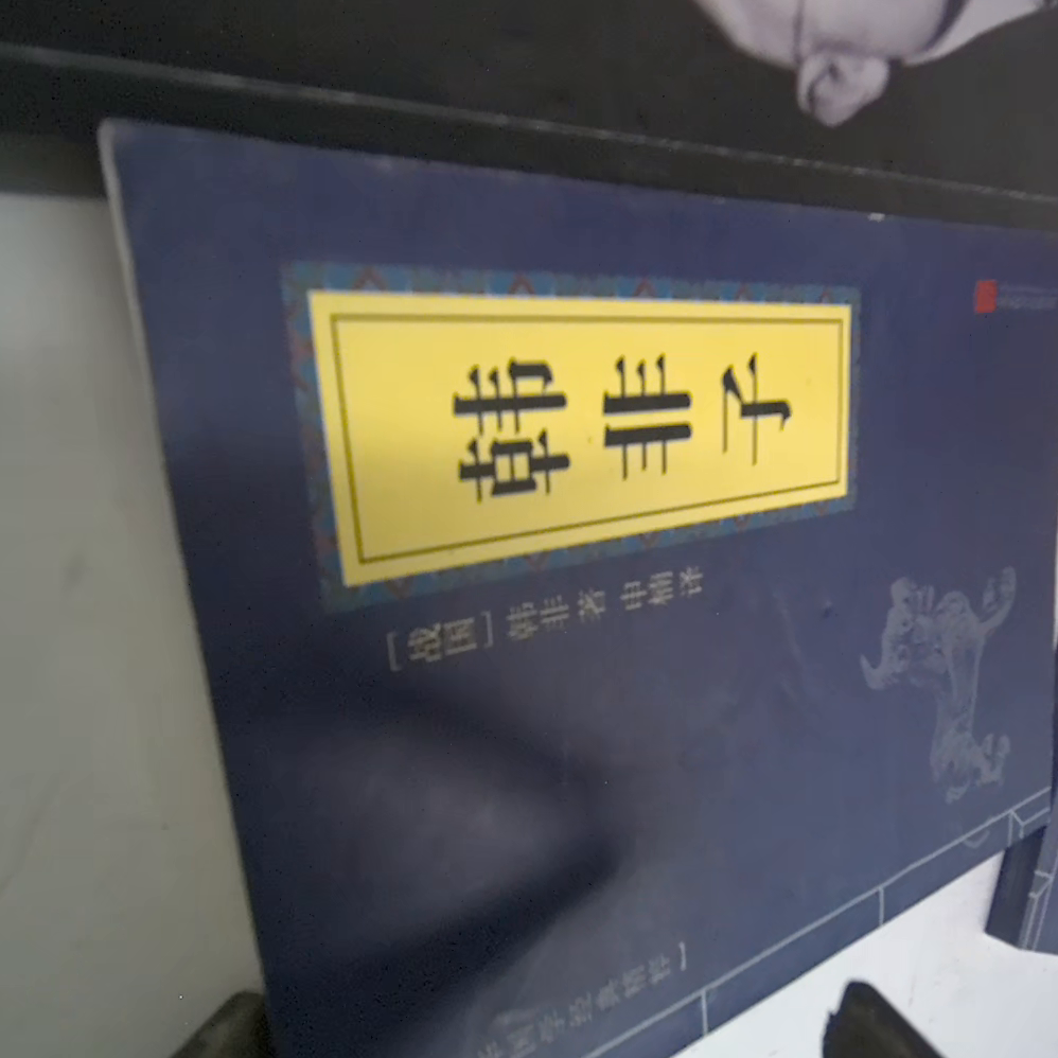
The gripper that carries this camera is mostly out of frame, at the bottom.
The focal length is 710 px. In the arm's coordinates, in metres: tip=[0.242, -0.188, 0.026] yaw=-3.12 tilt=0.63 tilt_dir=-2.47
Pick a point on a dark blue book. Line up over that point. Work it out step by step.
Dark blue book: at (614, 464)
Spot straight below the gripper: (518, 974)
Gap right in the picture ≈ 0.014 m
Gap up in the picture ≈ 0.070 m
Picture right, in the arm's axes = (cos(yaw), sin(yaw)) = (cos(-3.12), sin(-3.12)) = (-1.000, -0.022)
Picture up, in the arm's axes = (-sin(yaw), cos(yaw)) = (0.022, -1.000)
Move = gap right · picture right + gap up · picture up = 0.014 · (-1.000, -0.022) + 0.070 · (0.022, -1.000) = (-0.012, -0.070) m
Target = tip + move = (0.242, -0.188) + (-0.012, -0.070) = (0.230, -0.258) m
Distance to move = √((-0.012)² + (-0.070)²) = 0.071 m
Lined up before the move (within 0.02 m)? 0.071 ≥ 0.02, so no
